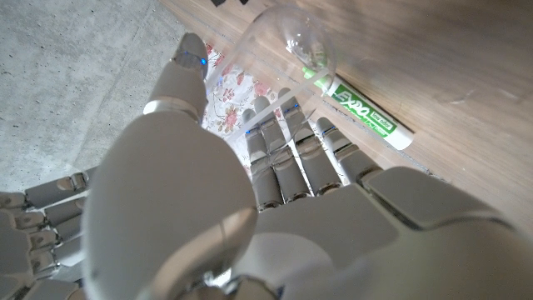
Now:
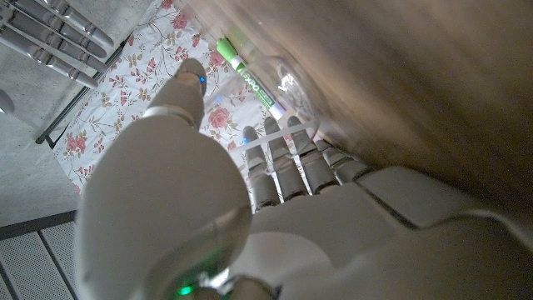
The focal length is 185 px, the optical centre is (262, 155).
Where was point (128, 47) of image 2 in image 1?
hidden
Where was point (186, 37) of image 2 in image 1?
[230, 76]
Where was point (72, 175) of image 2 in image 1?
hidden
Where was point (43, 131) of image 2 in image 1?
hidden
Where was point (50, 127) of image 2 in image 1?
hidden
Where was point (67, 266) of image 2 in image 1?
out of view
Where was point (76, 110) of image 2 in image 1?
hidden
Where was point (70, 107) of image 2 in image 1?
hidden
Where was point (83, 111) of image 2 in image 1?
hidden
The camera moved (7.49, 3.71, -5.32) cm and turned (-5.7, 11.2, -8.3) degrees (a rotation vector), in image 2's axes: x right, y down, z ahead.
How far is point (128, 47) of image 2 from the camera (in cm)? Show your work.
Same point in image 1: hidden, so can't triangulate
Estimated depth ≈ 73.3 cm
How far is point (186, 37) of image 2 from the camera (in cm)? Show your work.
Same point in image 1: (230, 76)
Lens distortion: small, but non-square pixels can throw off triangulation
Estimated depth ≈ 69.5 cm
